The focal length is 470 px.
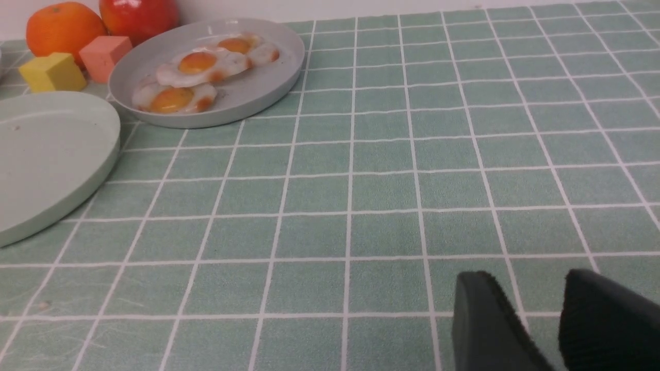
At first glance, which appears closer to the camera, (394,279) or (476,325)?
(476,325)

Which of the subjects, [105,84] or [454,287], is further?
[105,84]

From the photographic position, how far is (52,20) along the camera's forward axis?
0.471m

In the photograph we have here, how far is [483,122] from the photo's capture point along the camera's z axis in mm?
384

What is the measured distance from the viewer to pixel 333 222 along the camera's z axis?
1.052 feet

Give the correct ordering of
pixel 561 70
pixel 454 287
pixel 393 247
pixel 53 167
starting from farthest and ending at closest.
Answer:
pixel 561 70 → pixel 53 167 → pixel 393 247 → pixel 454 287

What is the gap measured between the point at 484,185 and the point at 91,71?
0.414 m

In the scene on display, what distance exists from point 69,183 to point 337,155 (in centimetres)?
21.4

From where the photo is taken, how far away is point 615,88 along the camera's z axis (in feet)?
1.302

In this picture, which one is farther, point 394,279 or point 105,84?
point 105,84

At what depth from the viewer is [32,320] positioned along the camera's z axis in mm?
285

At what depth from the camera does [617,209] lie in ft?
0.989

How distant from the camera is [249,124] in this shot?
418 millimetres

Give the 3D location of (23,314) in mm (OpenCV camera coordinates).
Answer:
(-195, 75, 289)

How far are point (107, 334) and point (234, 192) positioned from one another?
12.8cm

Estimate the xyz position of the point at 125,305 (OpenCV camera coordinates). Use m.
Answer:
(-0.131, 0.068, 0.287)

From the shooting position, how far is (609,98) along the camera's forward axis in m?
0.388

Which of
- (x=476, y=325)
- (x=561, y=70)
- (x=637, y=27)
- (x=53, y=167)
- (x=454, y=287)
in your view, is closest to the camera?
(x=476, y=325)

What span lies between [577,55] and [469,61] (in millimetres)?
99

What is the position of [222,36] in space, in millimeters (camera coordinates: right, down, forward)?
(-133, -179, 531)

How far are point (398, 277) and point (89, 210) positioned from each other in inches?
9.39

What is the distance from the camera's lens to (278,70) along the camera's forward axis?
1.557 ft

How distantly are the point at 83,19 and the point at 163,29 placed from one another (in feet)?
0.255
